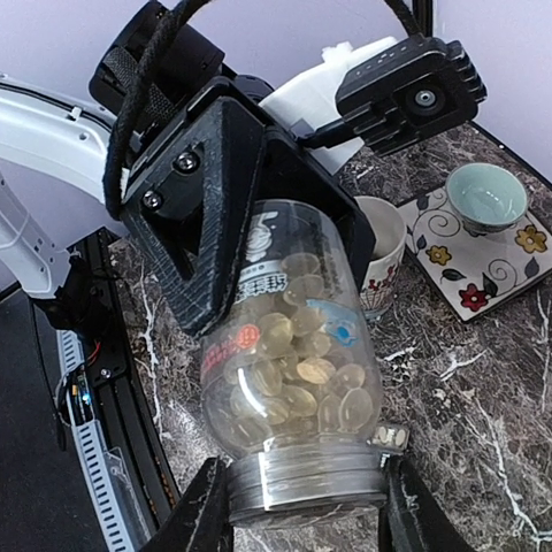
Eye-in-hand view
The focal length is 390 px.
(1) Is the mug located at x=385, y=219 less or more of a hazard to an arm working on the left side of the view than to one on the right?
Solution: less
(2) If y increases upward from the bottom of the image, is the y of the mug minus the y of the jar positive or negative?
Solution: positive
(3) Viewing this photo upside down, on which side of the mug does the jar appear: right or left?
Solution: right
(4) If a radar at the camera scanned the scene, which of the jar or the mug would give the shorter echo delay?
Solution: the jar
